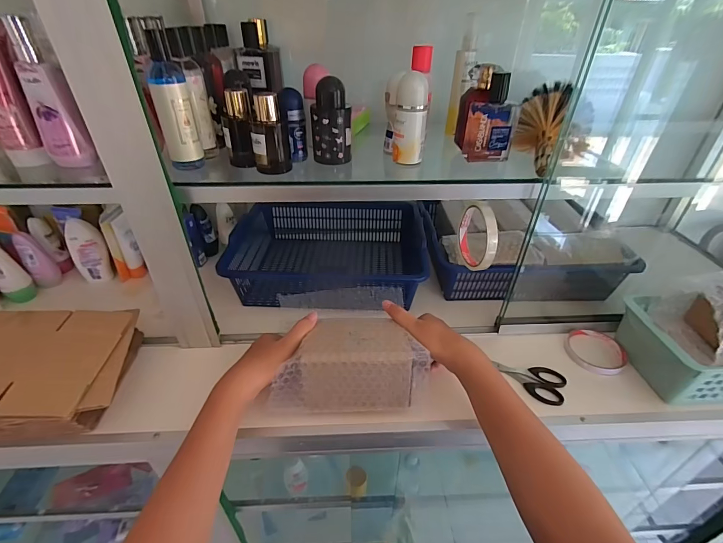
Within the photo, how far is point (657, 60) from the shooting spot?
72.21 inches

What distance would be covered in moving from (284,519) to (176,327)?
0.874 metres

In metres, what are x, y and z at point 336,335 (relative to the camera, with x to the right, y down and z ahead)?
(-0.032, 0.081, 0.450)

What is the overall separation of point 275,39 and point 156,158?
57.8cm

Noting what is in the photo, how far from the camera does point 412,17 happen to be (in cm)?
78.4

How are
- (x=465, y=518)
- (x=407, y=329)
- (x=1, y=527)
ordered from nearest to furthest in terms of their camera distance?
1. (x=407, y=329)
2. (x=1, y=527)
3. (x=465, y=518)

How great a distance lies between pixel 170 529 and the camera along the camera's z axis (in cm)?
31.7

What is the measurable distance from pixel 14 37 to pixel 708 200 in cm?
234.2

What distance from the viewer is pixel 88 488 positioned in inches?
31.06

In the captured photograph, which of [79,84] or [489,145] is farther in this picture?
[489,145]

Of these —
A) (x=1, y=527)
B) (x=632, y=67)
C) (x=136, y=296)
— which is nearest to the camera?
(x=136, y=296)

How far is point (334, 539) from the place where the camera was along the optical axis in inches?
42.64

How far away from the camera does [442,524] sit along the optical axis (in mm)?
1236

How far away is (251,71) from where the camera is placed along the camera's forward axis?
0.538 meters

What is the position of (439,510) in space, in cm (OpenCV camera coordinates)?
(27.7, 84.5, 126.5)

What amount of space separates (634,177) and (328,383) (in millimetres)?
2257

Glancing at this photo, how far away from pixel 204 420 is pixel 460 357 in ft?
0.949

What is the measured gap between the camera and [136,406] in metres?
0.468

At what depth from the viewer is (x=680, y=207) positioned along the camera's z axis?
80.0cm

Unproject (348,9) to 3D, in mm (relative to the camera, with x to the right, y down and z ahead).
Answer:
(-30, -582, 796)

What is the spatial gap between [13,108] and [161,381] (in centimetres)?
39.0

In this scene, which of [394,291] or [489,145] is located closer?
[489,145]

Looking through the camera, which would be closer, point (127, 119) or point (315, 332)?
point (127, 119)
